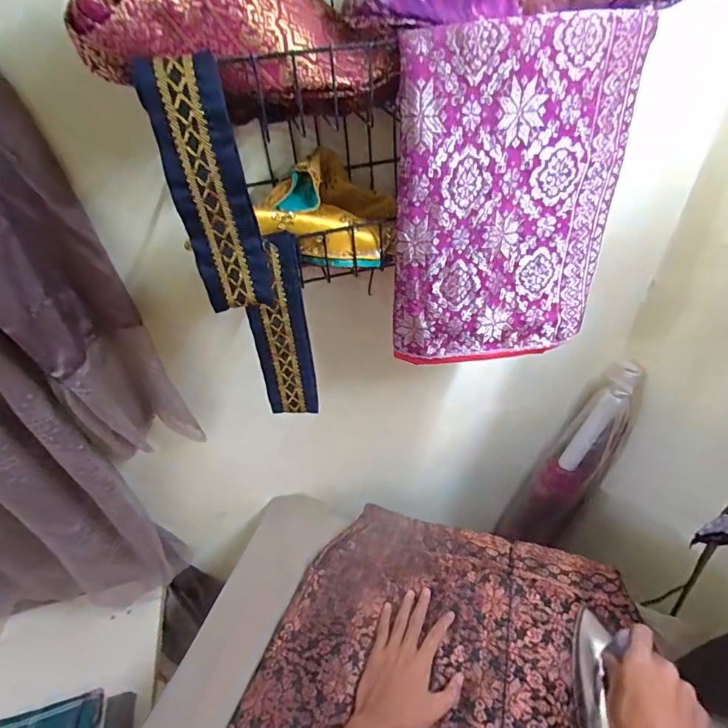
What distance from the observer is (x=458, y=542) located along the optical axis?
64.9 cm

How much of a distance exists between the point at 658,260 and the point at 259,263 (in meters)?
0.627

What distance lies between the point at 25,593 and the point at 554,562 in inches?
32.32

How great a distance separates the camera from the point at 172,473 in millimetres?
666

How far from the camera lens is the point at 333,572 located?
2.104 feet

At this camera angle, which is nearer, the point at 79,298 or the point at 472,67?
the point at 472,67

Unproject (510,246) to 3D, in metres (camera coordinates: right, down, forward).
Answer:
(0.140, -0.112, 0.415)

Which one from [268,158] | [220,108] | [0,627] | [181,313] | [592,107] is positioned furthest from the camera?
[0,627]

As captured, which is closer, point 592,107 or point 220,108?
point 220,108

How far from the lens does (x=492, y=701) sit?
0.508 metres

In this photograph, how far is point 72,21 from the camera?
0.255 meters

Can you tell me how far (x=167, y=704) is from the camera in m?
0.519

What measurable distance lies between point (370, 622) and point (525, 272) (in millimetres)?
487

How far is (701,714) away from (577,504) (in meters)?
0.483

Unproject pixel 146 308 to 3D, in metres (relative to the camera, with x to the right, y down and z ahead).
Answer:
(-0.232, -0.059, 0.463)

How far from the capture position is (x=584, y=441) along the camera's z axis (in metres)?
0.778

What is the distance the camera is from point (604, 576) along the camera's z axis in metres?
0.591

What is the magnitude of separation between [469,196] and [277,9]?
0.195m

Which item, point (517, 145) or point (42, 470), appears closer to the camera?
point (517, 145)

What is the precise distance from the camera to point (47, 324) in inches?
16.10

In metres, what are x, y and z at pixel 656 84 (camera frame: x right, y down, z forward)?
(0.380, -0.364, 0.566)

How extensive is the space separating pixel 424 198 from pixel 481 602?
1.723 feet

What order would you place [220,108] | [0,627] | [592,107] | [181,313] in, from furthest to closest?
1. [0,627]
2. [181,313]
3. [592,107]
4. [220,108]
